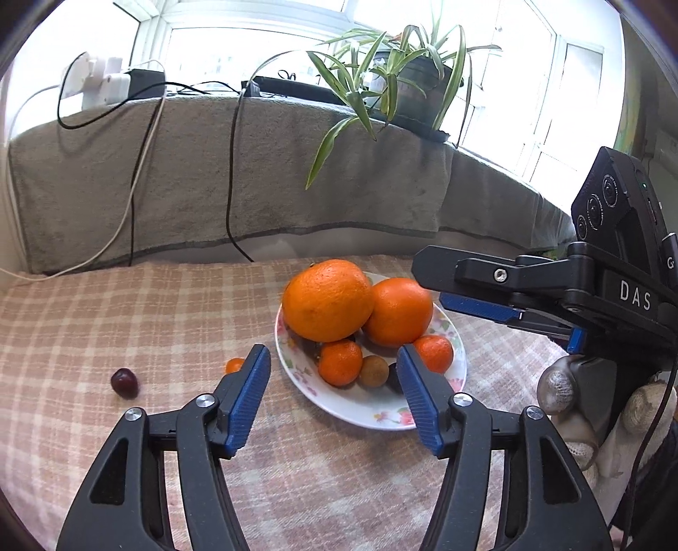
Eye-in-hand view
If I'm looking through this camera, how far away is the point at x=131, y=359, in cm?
17.0 cm.

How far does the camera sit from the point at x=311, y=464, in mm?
150 mm.

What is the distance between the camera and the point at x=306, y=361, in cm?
20.0 cm.

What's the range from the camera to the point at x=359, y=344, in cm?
24.3 cm.

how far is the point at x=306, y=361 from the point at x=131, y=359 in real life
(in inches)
6.2 in.

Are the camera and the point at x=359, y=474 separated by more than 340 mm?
No.

